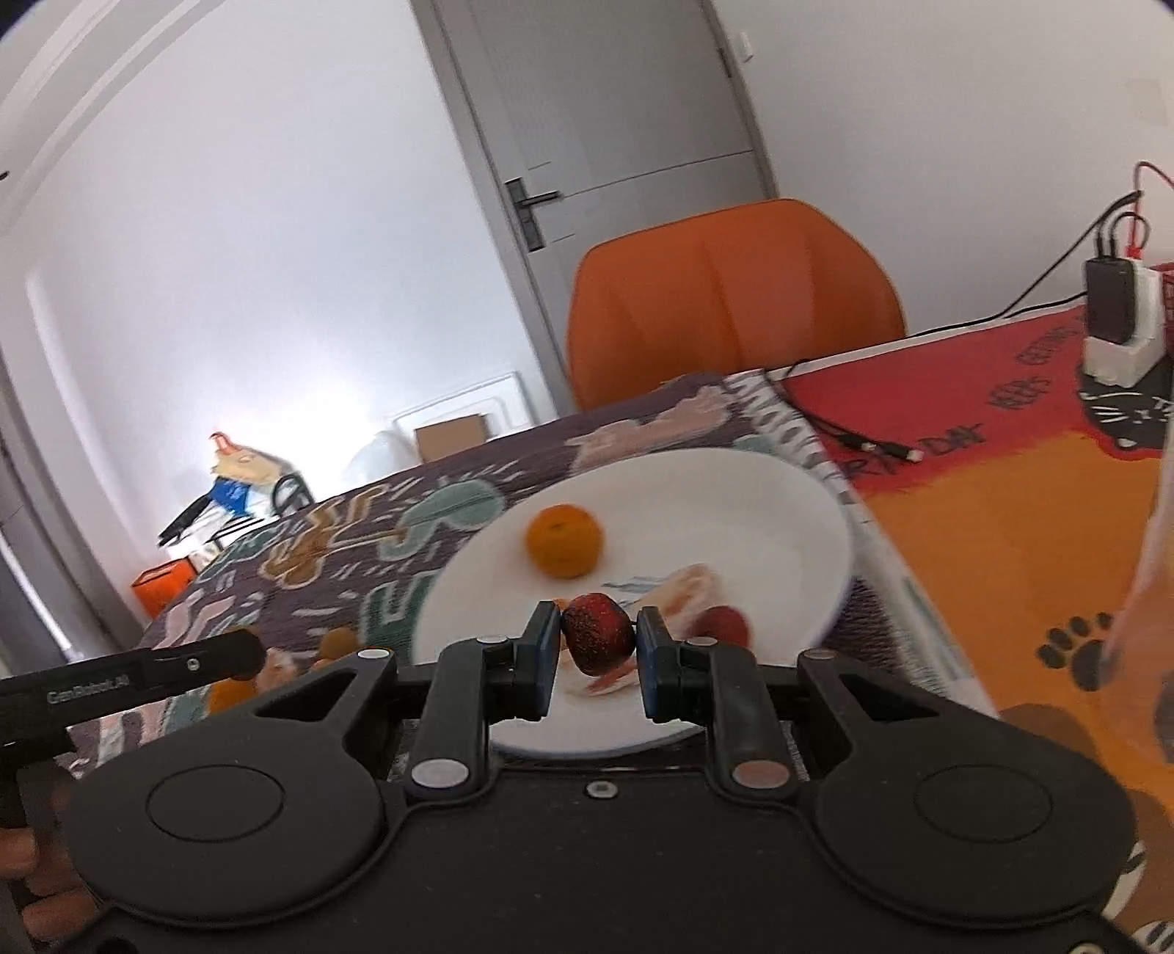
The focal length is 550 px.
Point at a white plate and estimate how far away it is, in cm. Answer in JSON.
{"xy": [748, 514], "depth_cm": 28.1}
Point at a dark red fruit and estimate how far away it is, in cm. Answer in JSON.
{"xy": [723, 624], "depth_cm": 21.0}
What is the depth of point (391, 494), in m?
0.53
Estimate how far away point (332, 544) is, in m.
0.46
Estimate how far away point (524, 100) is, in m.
1.36
